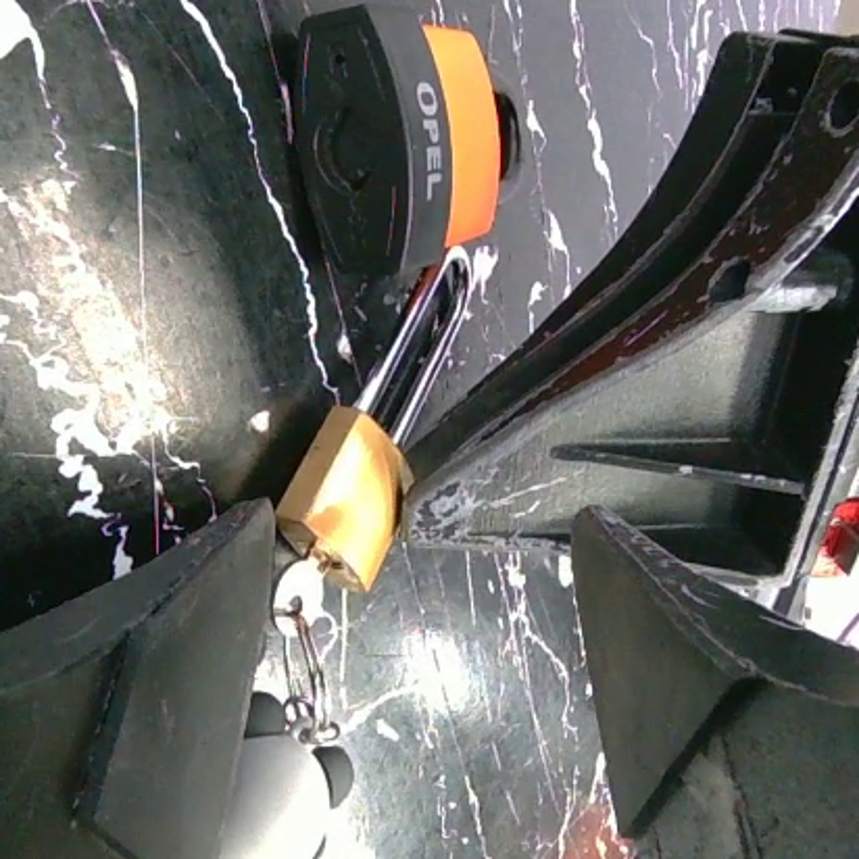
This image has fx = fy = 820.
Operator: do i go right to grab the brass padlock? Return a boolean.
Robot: False
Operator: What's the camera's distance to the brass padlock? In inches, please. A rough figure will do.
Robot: Close to 6 inches.
